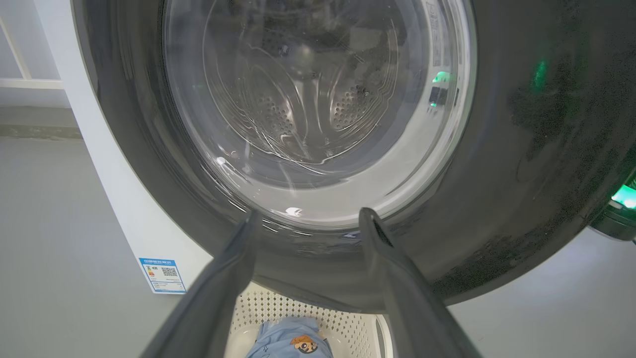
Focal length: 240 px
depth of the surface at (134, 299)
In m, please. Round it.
approx. 0.50 meters

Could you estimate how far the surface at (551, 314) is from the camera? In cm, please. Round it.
approx. 56 centimeters

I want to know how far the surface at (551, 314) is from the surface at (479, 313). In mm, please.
approx. 192 millimeters

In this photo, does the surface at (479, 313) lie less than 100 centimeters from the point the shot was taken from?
yes

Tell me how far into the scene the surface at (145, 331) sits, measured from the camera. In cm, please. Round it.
approx. 45 centimeters

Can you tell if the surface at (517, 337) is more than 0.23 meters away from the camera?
yes

